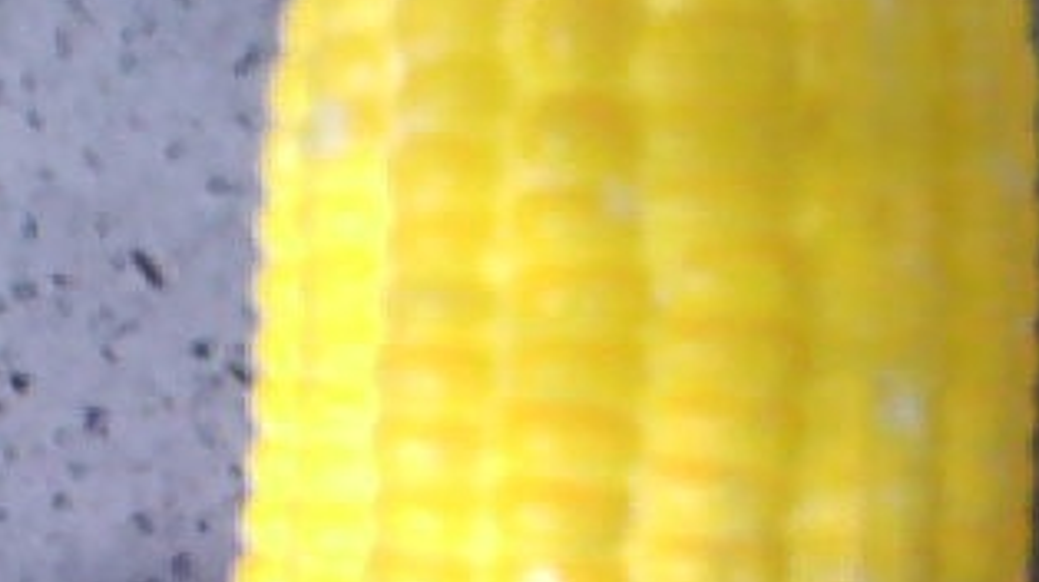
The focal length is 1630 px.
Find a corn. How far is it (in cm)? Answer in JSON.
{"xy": [636, 517], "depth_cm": 8.7}
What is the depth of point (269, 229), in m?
0.103
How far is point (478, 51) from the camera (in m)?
0.092
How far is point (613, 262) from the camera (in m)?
0.088
